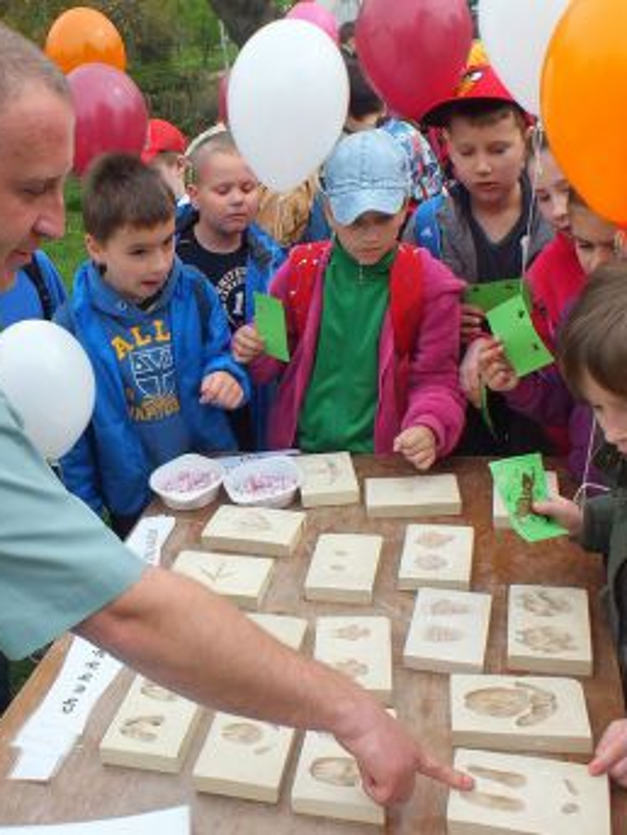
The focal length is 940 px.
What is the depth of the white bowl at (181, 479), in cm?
235.0
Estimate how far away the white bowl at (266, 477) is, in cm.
229.7
